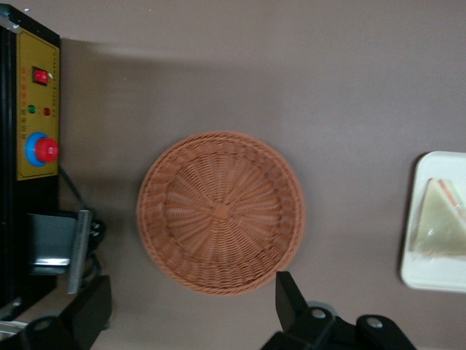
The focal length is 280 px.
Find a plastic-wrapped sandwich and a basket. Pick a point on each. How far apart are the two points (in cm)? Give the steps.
Plastic-wrapped sandwich: at (440, 237), depth: about 53.8 cm
Basket: at (220, 202), depth: about 53.0 cm
Offset across the image: about 42.6 cm
Depth offset = 53.8 - 53.0 = 0.8 cm
Total distance = sqrt(offset across the image^2 + depth offset^2) = sqrt(42.6^2 + 0.8^2) = 42.6 cm
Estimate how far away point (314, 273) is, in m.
0.556
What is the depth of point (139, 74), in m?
0.524
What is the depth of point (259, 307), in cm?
56.7
